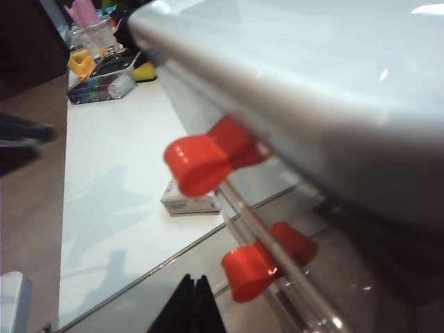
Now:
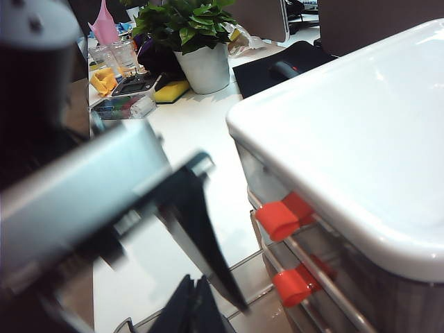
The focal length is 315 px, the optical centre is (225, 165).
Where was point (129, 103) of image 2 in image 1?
[106, 83]
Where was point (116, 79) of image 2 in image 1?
[94, 61]
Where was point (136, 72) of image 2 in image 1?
[114, 51]
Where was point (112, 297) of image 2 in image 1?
[77, 292]
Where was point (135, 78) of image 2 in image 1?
[113, 57]
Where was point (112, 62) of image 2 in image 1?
[89, 43]
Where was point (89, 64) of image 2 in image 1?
[71, 50]
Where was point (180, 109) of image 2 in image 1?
[160, 85]
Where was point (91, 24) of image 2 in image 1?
[69, 8]
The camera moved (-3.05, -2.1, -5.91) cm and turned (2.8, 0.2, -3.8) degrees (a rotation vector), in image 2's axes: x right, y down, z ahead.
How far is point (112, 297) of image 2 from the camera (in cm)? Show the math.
Same point in image 1: (77, 292)
Lens distortion: small
Corrected for the turn = (77, 292) rotated by (-2.8, -0.2, 3.8) degrees = (64, 300)
Disparity in x = 64 − 112 = -48 px
Pixels from centre = 64 − 225 = -161 px
Depth = (focal length × move right − pixels from centre × move ahead) ÷ disparity = (315 × (-3.05) − (-161) × (-5.91)) ÷ (-48) = (-960.75 − 951.51) ÷ (-48) = -1912.26 ÷ (-48) = 39.8 cm
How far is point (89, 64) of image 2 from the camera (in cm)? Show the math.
Same point in image 1: (71, 50)
Lens distortion: small
Corrected for the turn = (71, 50) rotated by (-2.8, -0.2, 3.8) degrees = (80, 57)
Disparity in x = 80 − 89 = -9 px, too small to triangulate
Depth ≈ 181.9 cm
